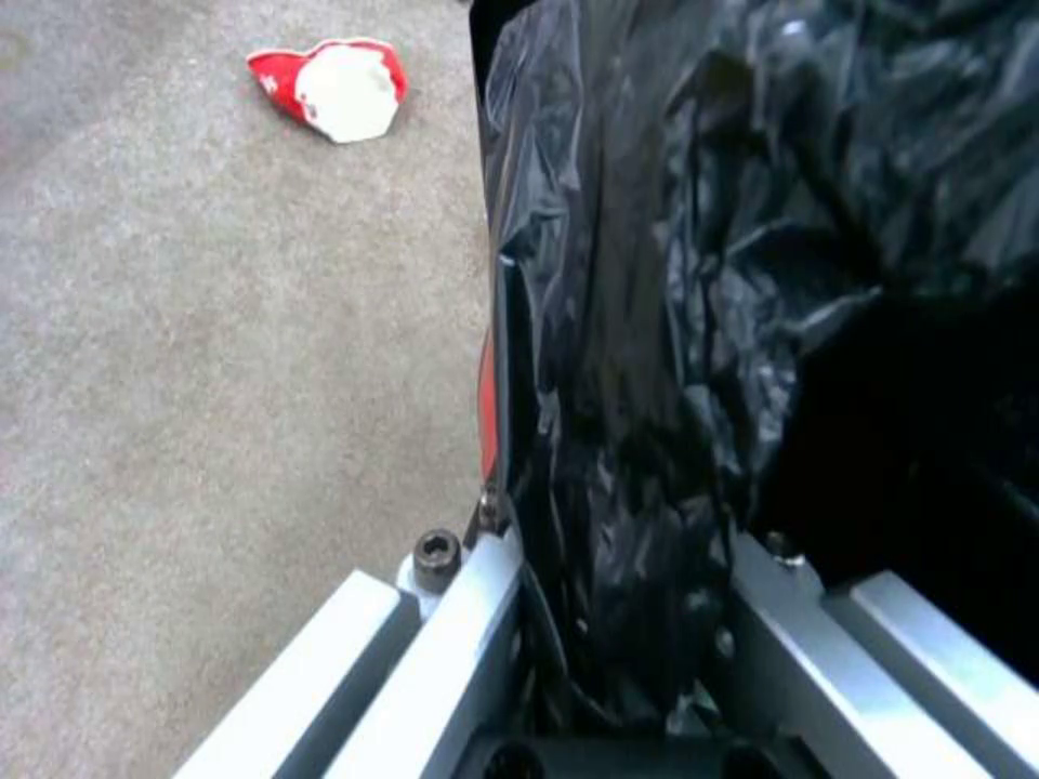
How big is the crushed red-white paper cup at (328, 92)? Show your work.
Actual size ≈ 14.5 cm
Opposite edges: (272, 101), (406, 80)
Size in pixels = √((406 − 272)² + (101 − 80)²) = 136 px
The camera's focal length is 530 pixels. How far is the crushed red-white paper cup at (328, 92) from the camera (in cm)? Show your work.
Depth = focal length × actual size ÷ size in pixels = 530 × 14.5 ÷ 136 = 56.5 cm
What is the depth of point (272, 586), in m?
0.381
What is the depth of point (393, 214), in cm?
55.8
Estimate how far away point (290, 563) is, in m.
0.392
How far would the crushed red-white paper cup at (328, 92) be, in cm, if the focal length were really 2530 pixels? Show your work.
Depth = focal length × actual size ÷ size in pixels = 2530 × 14.5 ÷ 136 = 269.7 cm
